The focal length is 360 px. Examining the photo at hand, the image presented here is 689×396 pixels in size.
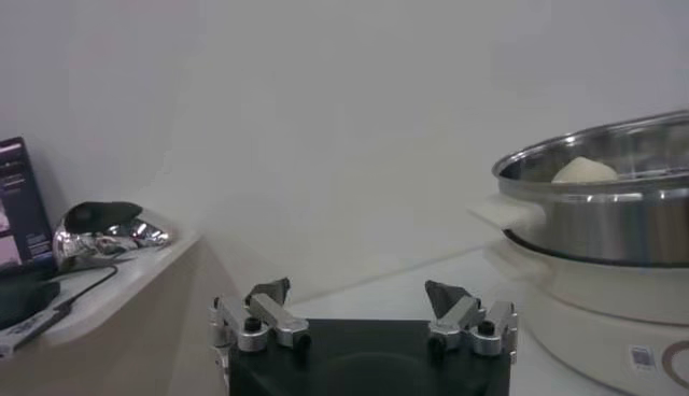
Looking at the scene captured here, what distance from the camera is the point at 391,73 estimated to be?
0.662m

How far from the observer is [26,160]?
25.10 inches

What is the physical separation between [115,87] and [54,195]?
0.790 feet

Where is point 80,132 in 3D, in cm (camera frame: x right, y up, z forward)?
(-49.4, 12.4, 65.1)

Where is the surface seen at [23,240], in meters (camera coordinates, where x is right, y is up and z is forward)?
(-0.602, -0.076, 0.654)

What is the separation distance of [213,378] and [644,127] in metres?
0.892

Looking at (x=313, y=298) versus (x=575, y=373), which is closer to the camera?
(x=575, y=373)

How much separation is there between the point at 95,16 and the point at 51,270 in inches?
18.27

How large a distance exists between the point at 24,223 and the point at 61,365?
0.319 meters

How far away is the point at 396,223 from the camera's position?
2.372 ft

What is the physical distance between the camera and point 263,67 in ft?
2.121

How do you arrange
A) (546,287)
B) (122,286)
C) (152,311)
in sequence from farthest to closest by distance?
(152,311)
(122,286)
(546,287)

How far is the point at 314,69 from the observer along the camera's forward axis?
65.2cm

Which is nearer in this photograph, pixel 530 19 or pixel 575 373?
pixel 575 373

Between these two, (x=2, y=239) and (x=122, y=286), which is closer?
(x=122, y=286)

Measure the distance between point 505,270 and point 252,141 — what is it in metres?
0.493

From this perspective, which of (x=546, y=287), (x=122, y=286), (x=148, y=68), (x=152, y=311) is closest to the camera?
(x=546, y=287)

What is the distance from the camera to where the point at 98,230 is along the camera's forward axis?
61.5cm

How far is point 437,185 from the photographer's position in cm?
71.1

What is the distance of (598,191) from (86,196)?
803mm

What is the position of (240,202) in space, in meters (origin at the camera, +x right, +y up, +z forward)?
(-0.207, -0.006, 0.695)

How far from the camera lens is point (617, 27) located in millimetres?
665

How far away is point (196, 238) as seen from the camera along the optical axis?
0.686 meters
